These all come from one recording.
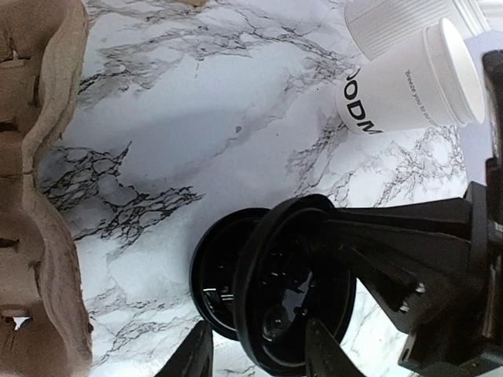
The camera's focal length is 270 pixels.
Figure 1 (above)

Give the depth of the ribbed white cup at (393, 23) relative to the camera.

8.9 inches

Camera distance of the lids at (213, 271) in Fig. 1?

6.3 inches

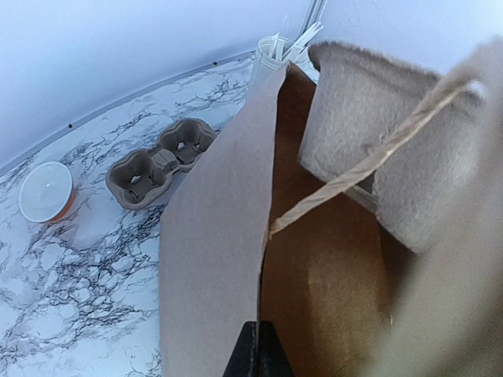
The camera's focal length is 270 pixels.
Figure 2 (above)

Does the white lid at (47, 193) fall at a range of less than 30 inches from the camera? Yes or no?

yes

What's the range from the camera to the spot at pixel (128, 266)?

15.4 inches

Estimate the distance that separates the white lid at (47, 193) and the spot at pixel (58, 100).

8.1 inches

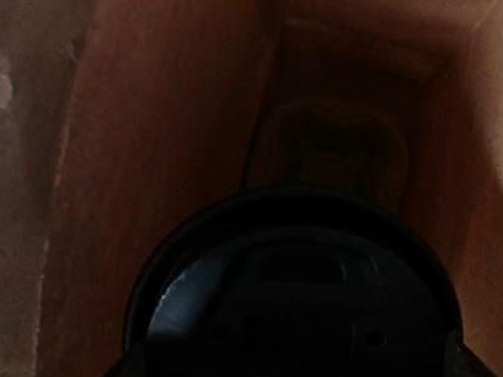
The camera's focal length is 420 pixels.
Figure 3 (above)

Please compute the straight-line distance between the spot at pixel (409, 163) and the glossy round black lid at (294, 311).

10.1 inches

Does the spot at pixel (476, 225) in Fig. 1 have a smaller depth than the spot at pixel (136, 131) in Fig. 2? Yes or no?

yes

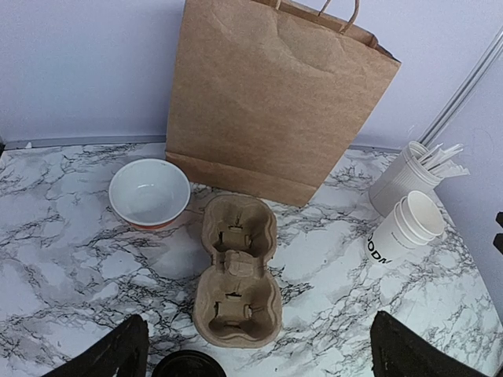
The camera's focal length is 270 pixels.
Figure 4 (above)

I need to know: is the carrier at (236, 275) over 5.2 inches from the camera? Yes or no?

yes

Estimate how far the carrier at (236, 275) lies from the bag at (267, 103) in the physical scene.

8.5 inches

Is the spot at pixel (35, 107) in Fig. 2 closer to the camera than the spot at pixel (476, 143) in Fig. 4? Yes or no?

yes

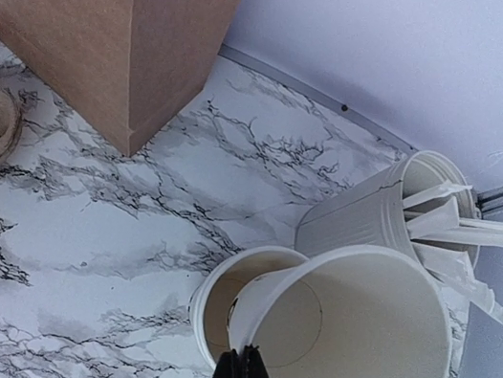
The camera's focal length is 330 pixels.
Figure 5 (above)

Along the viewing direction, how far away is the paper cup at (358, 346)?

5.8 inches

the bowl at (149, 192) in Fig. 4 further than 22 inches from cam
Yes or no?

no

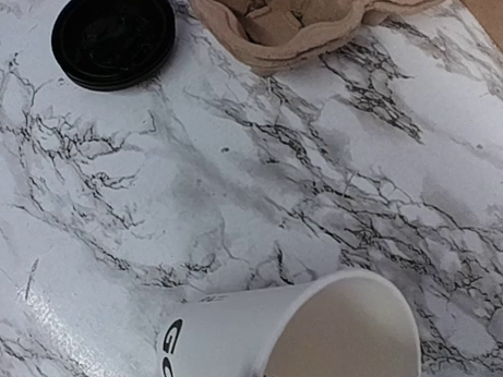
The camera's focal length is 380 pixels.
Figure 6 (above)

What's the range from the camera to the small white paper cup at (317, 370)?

6.1 inches

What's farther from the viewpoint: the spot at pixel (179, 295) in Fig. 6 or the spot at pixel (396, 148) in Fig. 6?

the spot at pixel (396, 148) in Fig. 6

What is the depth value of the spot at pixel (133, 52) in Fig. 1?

6.0 inches

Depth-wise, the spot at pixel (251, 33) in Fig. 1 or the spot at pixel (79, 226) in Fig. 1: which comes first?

the spot at pixel (79, 226) in Fig. 1

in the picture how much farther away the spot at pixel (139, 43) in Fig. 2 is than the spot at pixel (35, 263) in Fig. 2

4.7 inches

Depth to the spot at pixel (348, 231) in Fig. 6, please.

9.4 inches

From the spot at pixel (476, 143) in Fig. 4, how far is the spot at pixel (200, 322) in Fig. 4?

34.2 inches

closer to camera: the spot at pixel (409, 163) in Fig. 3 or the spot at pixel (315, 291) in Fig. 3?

the spot at pixel (315, 291) in Fig. 3

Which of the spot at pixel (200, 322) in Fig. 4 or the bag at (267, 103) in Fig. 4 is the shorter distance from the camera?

the spot at pixel (200, 322) in Fig. 4

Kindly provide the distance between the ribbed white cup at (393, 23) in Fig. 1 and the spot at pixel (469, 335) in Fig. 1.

11.6 inches

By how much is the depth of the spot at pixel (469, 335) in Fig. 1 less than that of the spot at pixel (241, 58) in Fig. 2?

23.6 inches

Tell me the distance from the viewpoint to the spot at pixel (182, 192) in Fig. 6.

9.5 inches

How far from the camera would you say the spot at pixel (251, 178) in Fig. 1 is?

7.5 inches

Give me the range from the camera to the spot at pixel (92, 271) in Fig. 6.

8.8 inches

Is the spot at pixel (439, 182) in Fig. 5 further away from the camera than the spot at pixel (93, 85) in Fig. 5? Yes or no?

yes

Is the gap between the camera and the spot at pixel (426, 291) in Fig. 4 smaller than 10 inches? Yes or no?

no

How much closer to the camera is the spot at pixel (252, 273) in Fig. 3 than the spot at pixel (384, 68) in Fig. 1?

3.6 inches

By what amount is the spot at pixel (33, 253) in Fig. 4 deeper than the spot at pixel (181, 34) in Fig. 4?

1.5 inches

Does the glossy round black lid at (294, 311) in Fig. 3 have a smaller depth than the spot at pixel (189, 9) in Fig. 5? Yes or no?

yes

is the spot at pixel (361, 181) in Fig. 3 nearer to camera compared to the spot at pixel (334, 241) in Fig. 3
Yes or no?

no

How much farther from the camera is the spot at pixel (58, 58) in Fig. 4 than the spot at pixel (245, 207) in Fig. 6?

3.0 inches

